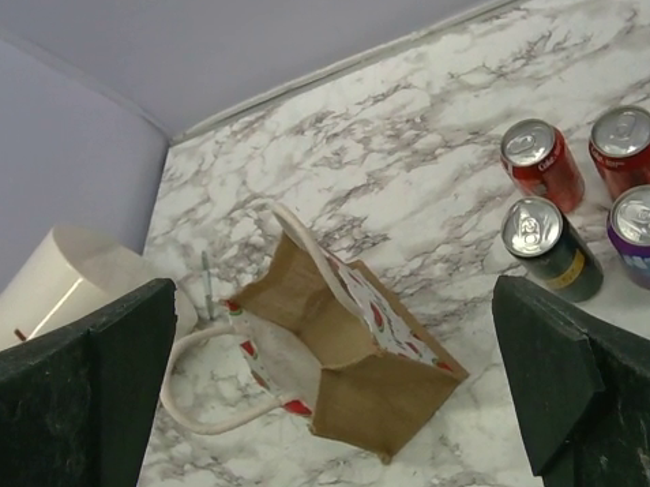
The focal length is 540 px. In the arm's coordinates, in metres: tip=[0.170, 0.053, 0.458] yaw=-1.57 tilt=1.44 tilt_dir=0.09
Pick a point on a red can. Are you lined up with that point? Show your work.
Red can: pixel (537, 158)
Spot straight below the gripper: (622, 453)
Gap right in the image ~ 0.004 m
Gap up in the image ~ 0.250 m
Image right, in the arm's axes = (cos(yaw), sin(yaw)) = (cos(-1.57), sin(-1.57)) = (0.001, -1.000)
Image up, in the arm's axes = (-sin(yaw), cos(yaw)) = (1.000, 0.001)
Move = gap right * image right + gap up * image up = 0.004 * (0.001, -1.000) + 0.250 * (1.000, 0.001) = (0.250, -0.004) m
Target = tip + move = (0.170, 0.053) + (0.250, -0.004) = (0.420, 0.049) m
Length of the move = sqrt(0.250**2 + (-0.004)**2) = 0.250 m
Lined up (within 0.02 m)? 0.250 >= 0.02, so no
